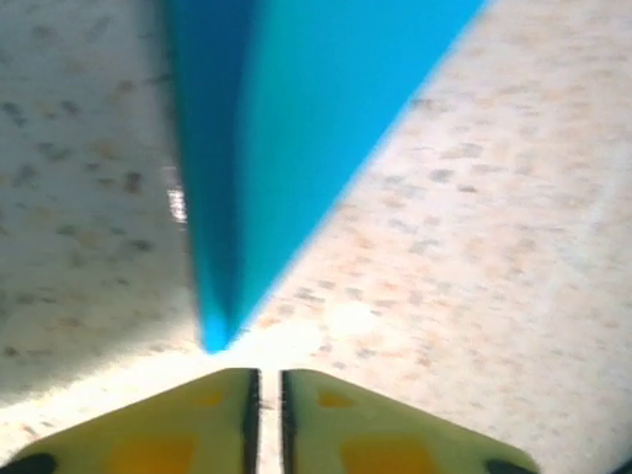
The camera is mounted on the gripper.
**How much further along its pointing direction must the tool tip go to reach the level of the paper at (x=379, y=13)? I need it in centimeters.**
Looks like 3.3 cm.

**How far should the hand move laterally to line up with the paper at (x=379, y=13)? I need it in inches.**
0.7 in right, more or less.

